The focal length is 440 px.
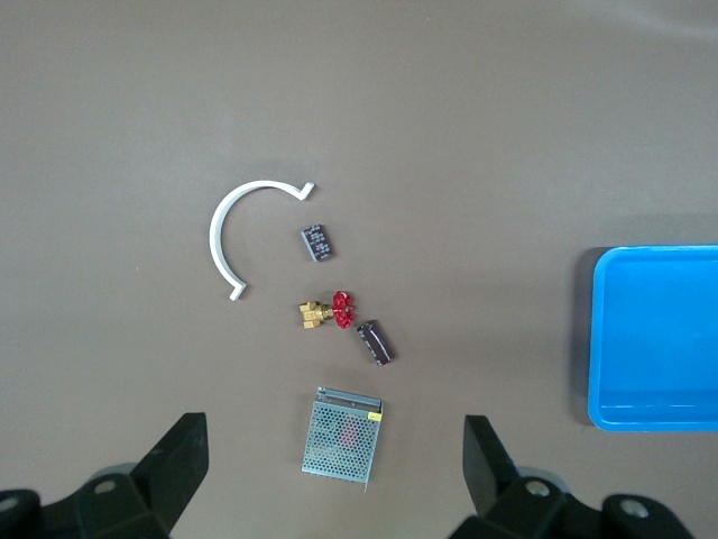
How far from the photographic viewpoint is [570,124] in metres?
0.60

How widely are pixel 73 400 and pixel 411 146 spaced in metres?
0.64

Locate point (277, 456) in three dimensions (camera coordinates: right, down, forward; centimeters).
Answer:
(-13.1, 28.0, 66.7)

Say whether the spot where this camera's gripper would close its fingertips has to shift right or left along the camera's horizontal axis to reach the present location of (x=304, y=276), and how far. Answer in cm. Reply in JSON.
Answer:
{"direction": "left", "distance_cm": 7.4}

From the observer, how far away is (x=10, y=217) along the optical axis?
634 millimetres

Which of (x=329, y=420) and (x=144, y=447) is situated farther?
(x=144, y=447)

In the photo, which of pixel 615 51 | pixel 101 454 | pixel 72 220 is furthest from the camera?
pixel 101 454

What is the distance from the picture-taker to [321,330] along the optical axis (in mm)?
642

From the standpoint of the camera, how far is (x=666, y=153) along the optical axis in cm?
59.9

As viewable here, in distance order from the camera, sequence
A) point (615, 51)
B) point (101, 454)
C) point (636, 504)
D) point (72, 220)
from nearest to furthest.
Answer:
point (636, 504) < point (615, 51) < point (72, 220) < point (101, 454)

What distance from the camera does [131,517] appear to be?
0.292ft

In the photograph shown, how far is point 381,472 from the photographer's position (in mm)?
665

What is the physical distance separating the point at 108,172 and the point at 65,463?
45.8cm

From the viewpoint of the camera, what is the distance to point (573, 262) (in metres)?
0.62

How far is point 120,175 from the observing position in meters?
0.62

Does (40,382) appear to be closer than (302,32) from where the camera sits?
No

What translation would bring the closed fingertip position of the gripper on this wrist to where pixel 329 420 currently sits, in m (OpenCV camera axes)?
(-0.037, 0.145, 0.453)

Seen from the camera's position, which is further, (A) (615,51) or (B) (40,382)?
(B) (40,382)

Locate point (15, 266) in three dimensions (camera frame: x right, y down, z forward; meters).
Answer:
(-0.518, -0.011, 0.643)

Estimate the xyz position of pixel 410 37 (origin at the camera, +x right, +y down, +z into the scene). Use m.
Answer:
(0.065, -0.323, 0.591)

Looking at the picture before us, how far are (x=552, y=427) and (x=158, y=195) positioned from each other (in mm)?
674

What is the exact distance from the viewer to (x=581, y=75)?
591 mm

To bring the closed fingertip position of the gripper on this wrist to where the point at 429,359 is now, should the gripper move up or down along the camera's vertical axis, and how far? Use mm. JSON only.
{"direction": "down", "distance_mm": 64}

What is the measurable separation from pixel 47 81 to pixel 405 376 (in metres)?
0.66

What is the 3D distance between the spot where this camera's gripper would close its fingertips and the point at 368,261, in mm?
471

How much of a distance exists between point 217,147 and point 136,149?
118 millimetres

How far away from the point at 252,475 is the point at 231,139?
1.660ft
